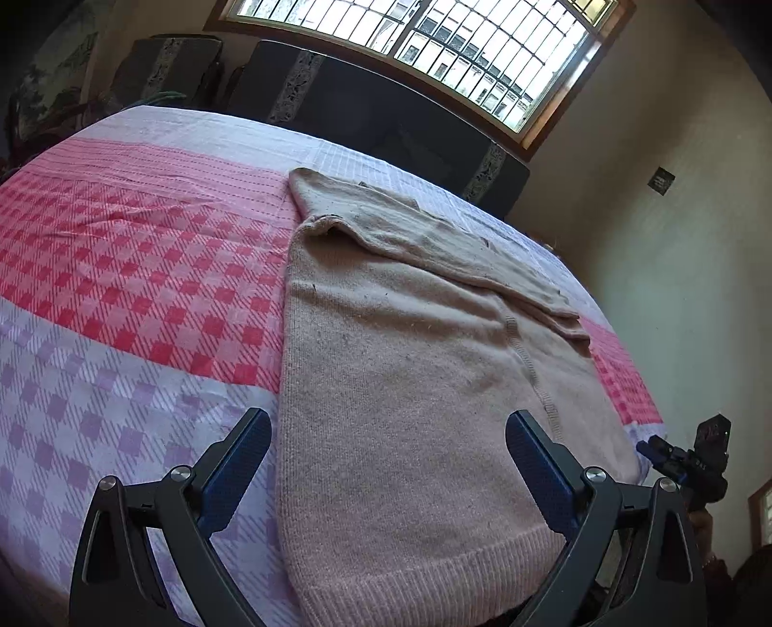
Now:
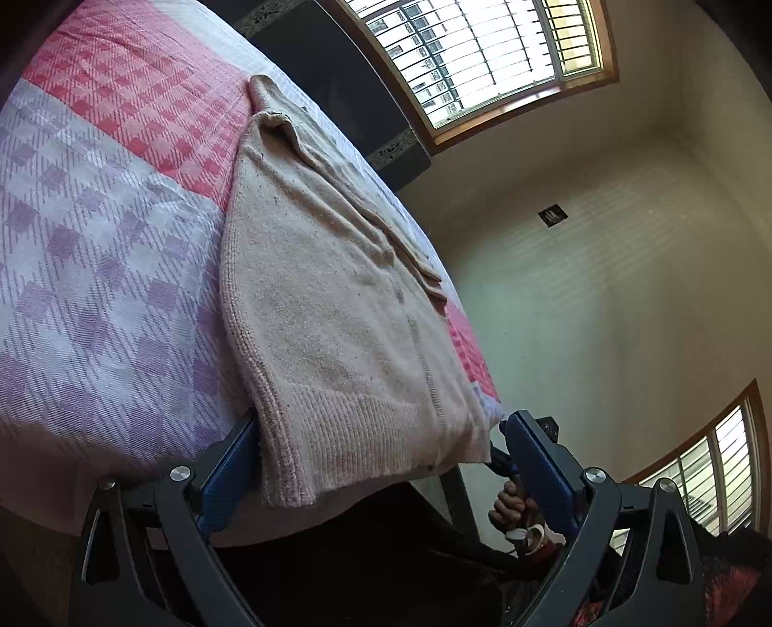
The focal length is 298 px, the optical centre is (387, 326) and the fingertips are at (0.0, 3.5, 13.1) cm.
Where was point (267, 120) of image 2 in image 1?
[312, 231]
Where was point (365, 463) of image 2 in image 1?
[469, 619]
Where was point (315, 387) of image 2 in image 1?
[410, 568]
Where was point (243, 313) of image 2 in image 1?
[305, 533]
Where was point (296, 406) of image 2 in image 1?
[378, 603]
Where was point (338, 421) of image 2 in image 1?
[436, 594]
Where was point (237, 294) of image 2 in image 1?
[297, 514]
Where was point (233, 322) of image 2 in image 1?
[291, 553]
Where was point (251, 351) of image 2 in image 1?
[313, 577]
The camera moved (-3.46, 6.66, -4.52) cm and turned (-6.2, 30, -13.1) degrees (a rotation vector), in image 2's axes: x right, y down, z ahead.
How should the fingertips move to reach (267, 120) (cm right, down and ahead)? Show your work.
Match in image 1: (312, 231)
Lens distortion: too large to triangulate
Depth ~ 21.3 cm
Right of the camera ~ -11.3 cm
Down from the camera ~ -19.3 cm
Offset = (right, down, depth) - fingertips = (-11.3, -19.3, 21.3) - (0.0, 3.5, 13.1) = (-11.3, -22.8, 8.2) cm
Between the fingers? no
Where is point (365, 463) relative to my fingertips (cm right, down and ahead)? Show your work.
Match in image 1: (469, 619)
Lens distortion: too large to triangulate
Depth ~ 15.7 cm
Right of the camera ~ -1.2 cm
Down from the camera ~ 7.8 cm
Offset = (right, down, depth) - fingertips = (-1.2, 7.8, 15.7) - (0.0, 3.5, 13.1) = (-1.2, 4.3, 2.6) cm
Between the fingers? no
